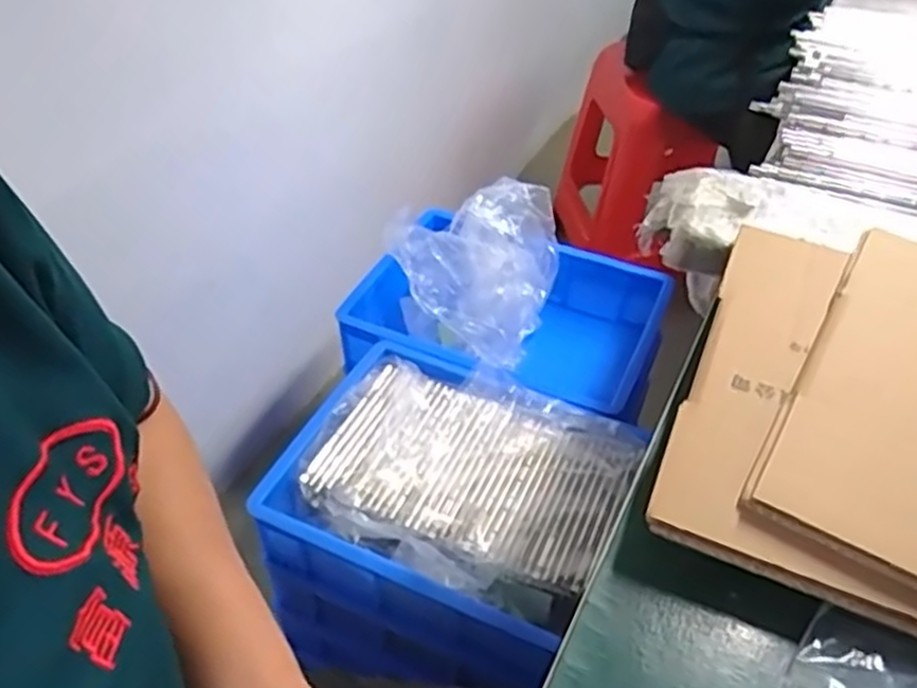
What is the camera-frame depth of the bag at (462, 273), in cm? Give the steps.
Opposite edges: (503, 177), (505, 369)
Real size across the line of sight ≈ 26.9 cm
Apparent size = √((505 − 503)² + (369 − 177)²) = 192 px
Focal length ≈ 770 px
Distance from the camera = focal length × real size ÷ apparent size = 770 × 26.9 ÷ 192 = 107.9 cm
